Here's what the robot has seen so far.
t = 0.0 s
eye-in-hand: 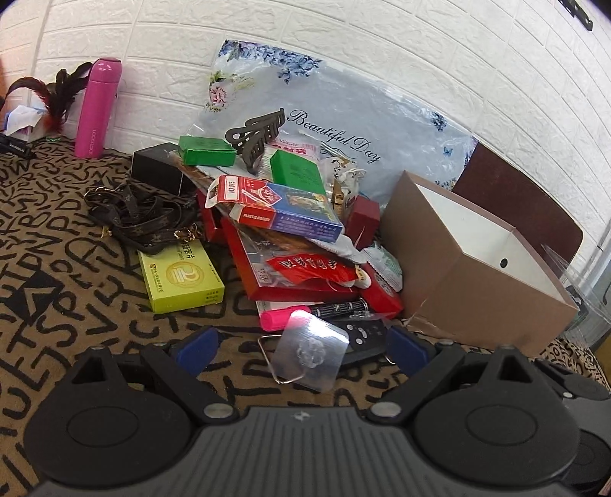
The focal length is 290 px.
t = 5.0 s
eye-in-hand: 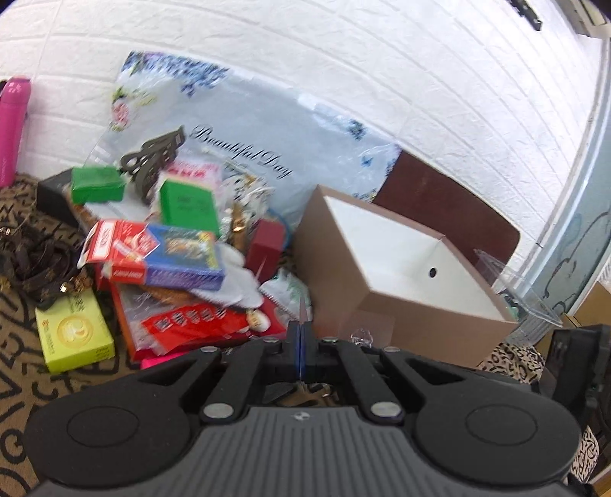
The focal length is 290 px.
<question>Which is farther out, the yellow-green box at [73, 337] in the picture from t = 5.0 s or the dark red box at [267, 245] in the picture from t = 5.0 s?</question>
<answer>the dark red box</answer>
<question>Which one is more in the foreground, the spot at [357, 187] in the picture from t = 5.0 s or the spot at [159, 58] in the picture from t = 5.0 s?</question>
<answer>the spot at [159, 58] in the picture from t = 5.0 s</answer>
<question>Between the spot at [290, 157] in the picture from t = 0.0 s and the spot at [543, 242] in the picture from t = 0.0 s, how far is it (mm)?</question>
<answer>approximately 622 mm</answer>
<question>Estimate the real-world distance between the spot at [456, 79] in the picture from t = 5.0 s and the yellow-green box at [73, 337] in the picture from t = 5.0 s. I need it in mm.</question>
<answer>approximately 675 mm</answer>
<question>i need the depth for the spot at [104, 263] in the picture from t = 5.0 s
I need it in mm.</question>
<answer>approximately 160 mm</answer>
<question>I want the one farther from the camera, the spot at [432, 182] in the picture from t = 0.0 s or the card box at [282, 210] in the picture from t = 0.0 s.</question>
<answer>the spot at [432, 182] in the picture from t = 0.0 s</answer>
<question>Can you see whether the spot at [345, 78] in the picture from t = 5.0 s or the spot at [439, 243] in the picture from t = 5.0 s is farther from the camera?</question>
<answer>the spot at [439, 243] in the picture from t = 5.0 s</answer>
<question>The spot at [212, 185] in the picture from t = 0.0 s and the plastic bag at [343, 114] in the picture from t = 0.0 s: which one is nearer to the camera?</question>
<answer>the spot at [212, 185] in the picture from t = 0.0 s</answer>
